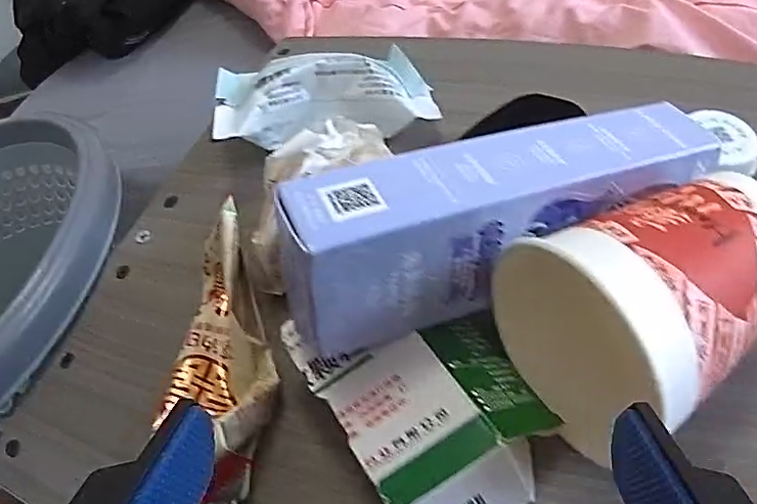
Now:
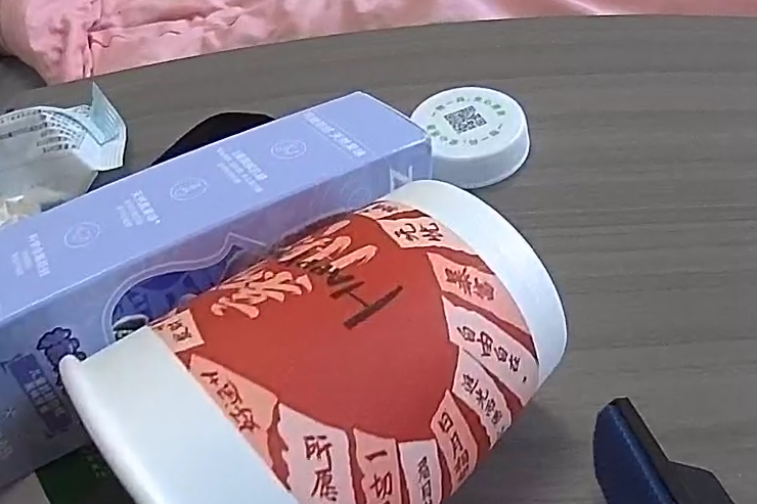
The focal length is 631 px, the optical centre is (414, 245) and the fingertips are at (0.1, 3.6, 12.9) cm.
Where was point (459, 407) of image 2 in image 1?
out of view
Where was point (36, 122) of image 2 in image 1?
[360, 67]
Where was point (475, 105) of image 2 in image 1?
[724, 126]
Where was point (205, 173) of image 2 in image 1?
[587, 139]
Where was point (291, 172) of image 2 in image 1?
[643, 149]
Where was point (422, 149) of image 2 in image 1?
[716, 152]
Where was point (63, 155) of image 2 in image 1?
[388, 99]
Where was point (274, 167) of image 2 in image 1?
[632, 144]
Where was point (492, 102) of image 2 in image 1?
[735, 126]
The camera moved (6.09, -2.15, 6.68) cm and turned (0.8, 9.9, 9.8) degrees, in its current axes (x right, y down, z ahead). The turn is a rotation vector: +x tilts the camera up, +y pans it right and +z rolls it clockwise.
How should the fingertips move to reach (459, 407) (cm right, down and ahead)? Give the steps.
In image 1: out of view, so can't triangulate
Estimated depth ≈ 10.1 cm
Right of the camera = (x - centre x) × depth / focal length = (459 - 414) × 10.1 / 631 = 0.7 cm
Down from the camera = (y - centre y) × depth / focal length = (407 - 245) × 10.1 / 631 = 2.6 cm
Offset = (right, down, depth) - fingertips = (0.7, 2.6, 10.1) - (0.1, 3.6, 12.9) = (0.6, -1.0, -2.8) cm
Between the fingers? maybe
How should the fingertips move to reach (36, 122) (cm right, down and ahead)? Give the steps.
In image 1: (360, 67)
Lens distortion: too large to triangulate
Estimated depth ≈ 21.3 cm
Right of the camera ≈ -14.9 cm
Down from the camera ≈ -4.9 cm
Offset = (right, down, depth) - fingertips = (-14.9, -4.9, 21.3) - (0.1, 3.6, 12.9) = (-15.0, -8.5, 8.4) cm
Between the fingers? no
